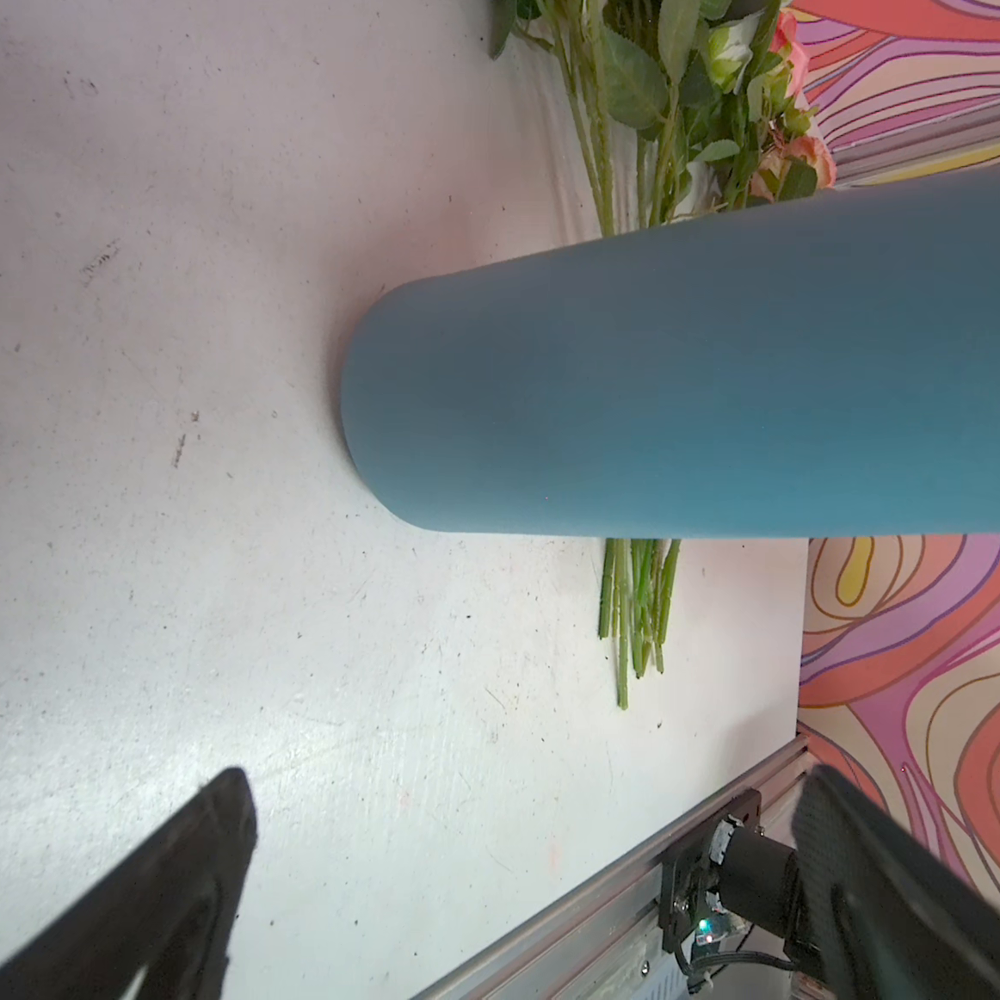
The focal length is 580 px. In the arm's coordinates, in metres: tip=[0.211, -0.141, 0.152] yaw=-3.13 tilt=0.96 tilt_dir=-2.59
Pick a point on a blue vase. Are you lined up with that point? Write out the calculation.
Blue vase: pixel (844, 363)
Going straight down, the gripper lands at: (183, 636)
Gap right in the picture ≈ 0.059 m
Gap up in the picture ≈ 0.070 m
Picture right, in the arm's axes = (cos(yaw), sin(yaw)) = (cos(-3.13), sin(-3.13)) = (-1.000, -0.012)
Picture up, in the arm's axes = (-sin(yaw), cos(yaw)) = (0.012, -1.000)
Move = gap right · picture right + gap up · picture up = 0.059 · (-1.000, -0.012) + 0.070 · (0.012, -1.000) = (-0.058, -0.071) m
Goal = tip + move = (0.211, -0.141) + (-0.058, -0.071) = (0.153, -0.212) m
Distance to move = √((-0.058)² + (-0.071)²) = 0.092 m
Lined up (within 0.02 m)? 0.092 ≥ 0.02, so no
